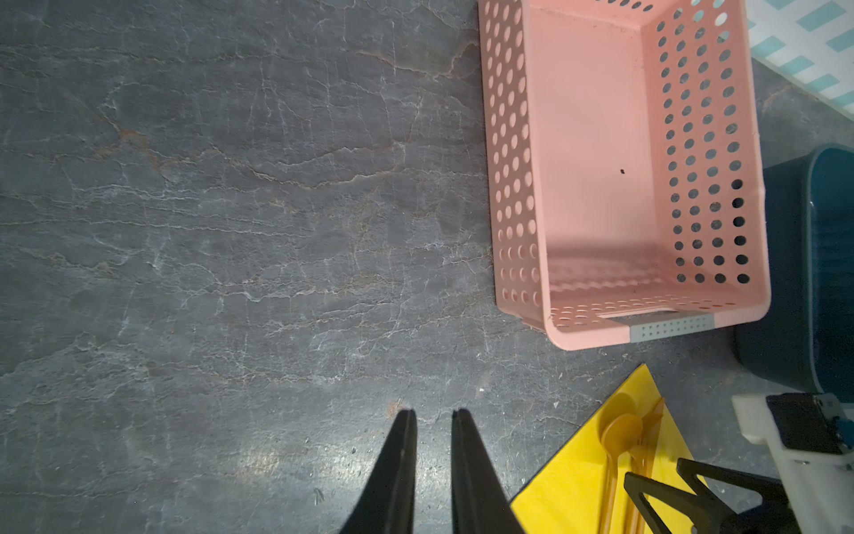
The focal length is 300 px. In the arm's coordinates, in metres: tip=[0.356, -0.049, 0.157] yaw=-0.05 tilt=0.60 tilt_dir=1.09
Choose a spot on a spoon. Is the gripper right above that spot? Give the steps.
Spoon: at (621, 434)
Spot straight below the gripper: (377, 342)
Offset right in the image ≈ 0.232 m
Offset up in the image ≈ -0.095 m
Image right, in the arm's axes = (cos(yaw), sin(yaw)) = (cos(-0.05), sin(-0.05)) = (0.999, -0.050)
Image up, in the arm's axes = (-sin(yaw), cos(yaw)) = (0.050, 0.999)
Move = offset right · image right + offset up · image up = 0.232 · (0.999, -0.050) + (-0.095) · (0.050, 0.999) = (0.227, -0.107) m
Target = tip + move = (0.356, -0.049) + (0.227, -0.107) = (0.583, -0.156) m
Distance to move = √(0.227² + (-0.107)²) = 0.251 m
Lined up (within 0.02 m)? 0.251 ≥ 0.02, so no
